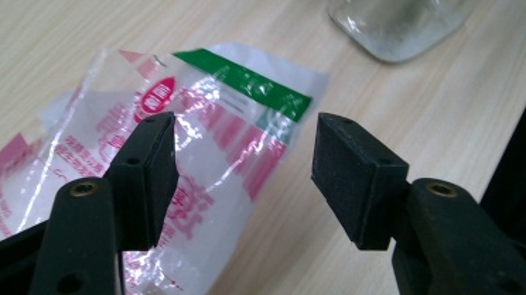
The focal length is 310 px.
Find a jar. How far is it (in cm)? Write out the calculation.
Location: (398, 6)
Opposite edges: (328, 14), (468, 14)
Apparent span = 468 - 328 = 140 px
Real span ≈ 9.5 cm
Distance = focal length × real span / apparent span = 310 × 9.5 / 140 = 21.0 cm
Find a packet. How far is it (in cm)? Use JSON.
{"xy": [239, 96], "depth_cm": 14.3}
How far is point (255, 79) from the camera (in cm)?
14.2
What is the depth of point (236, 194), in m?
0.129
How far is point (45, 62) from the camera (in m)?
0.241
